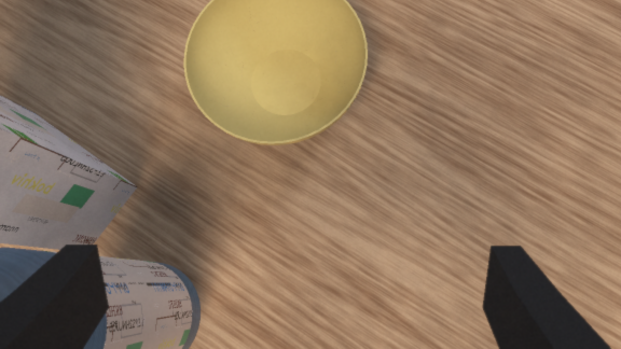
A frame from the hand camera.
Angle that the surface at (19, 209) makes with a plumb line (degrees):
0°
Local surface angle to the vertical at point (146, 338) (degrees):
0°
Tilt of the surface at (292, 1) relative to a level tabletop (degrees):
57°
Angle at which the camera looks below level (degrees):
77°
